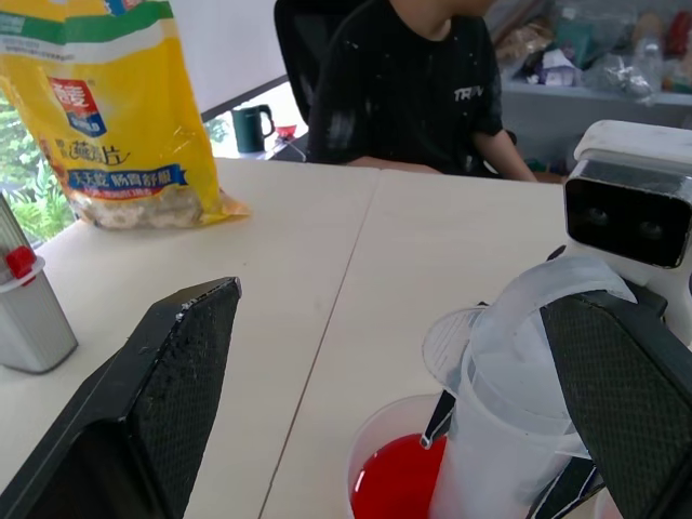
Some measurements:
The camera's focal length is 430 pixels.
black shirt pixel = (x=421, y=76)
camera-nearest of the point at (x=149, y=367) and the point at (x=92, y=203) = the point at (x=149, y=367)
